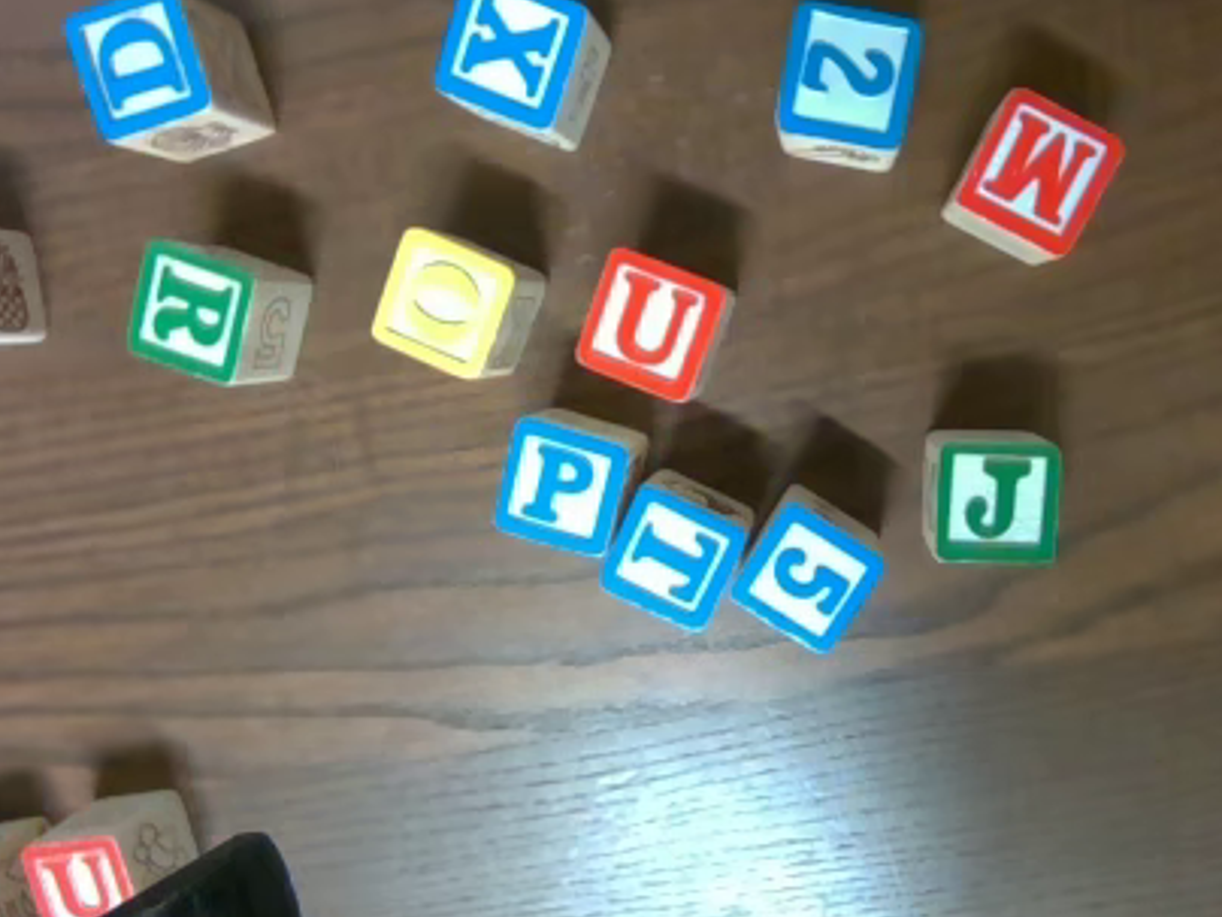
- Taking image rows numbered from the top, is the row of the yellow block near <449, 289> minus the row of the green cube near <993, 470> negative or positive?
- Negative.
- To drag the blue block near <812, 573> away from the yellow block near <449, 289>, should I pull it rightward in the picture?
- Yes.
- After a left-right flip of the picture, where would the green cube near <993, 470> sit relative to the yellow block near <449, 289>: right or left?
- Left.
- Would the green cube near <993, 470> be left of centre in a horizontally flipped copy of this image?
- Yes.
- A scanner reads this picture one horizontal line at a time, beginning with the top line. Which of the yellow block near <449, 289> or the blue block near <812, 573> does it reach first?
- The yellow block.
